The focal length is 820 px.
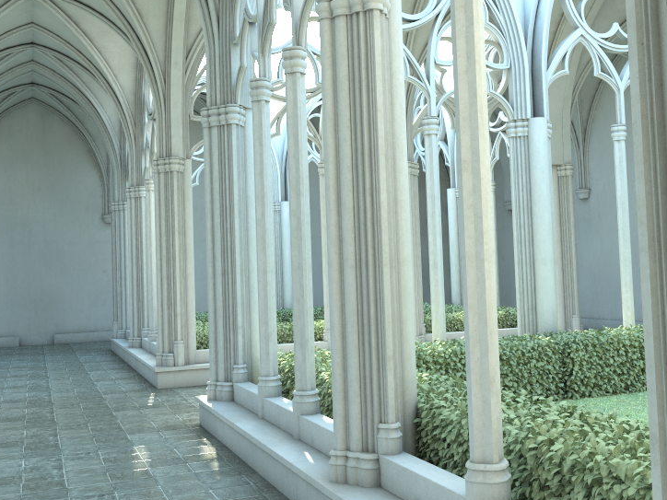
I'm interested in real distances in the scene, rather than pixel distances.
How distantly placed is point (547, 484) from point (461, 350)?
5.85m

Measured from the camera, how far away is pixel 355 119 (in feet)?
19.9

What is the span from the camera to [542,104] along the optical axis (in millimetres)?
12071

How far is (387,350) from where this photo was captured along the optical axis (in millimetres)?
5888

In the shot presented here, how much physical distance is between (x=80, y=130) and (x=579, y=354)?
65.5 feet

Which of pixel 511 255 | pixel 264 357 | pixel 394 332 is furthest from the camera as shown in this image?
pixel 511 255

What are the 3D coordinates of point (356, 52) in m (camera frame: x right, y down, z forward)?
(0.17, -1.46, 6.03)

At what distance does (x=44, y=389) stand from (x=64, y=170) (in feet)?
42.8

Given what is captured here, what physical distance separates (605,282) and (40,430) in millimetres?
16702

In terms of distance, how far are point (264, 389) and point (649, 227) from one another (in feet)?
21.3

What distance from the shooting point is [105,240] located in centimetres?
2672

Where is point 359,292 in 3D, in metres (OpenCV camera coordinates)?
(0.19, 0.31, 6.02)

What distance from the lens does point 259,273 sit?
8952 mm

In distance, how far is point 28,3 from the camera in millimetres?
17182

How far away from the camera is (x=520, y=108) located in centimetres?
1197

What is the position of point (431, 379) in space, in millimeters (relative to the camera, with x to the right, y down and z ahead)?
(896, 1184, 7459)

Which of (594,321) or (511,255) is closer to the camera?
(594,321)

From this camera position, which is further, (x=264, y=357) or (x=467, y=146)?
(x=264, y=357)

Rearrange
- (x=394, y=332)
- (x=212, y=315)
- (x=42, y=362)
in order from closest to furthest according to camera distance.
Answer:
(x=394, y=332), (x=212, y=315), (x=42, y=362)

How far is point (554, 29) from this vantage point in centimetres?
1686

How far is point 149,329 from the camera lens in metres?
17.6

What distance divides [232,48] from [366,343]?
566 cm

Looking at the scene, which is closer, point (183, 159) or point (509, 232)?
point (183, 159)
